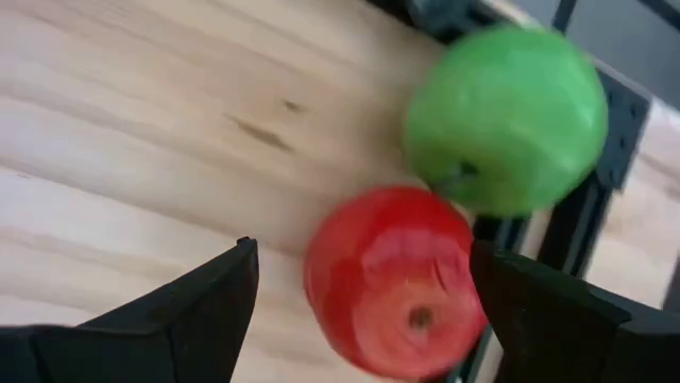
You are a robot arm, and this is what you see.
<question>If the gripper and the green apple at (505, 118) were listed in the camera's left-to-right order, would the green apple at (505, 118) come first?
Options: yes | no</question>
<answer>no</answer>
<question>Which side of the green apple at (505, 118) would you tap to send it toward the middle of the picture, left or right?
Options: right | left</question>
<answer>right</answer>
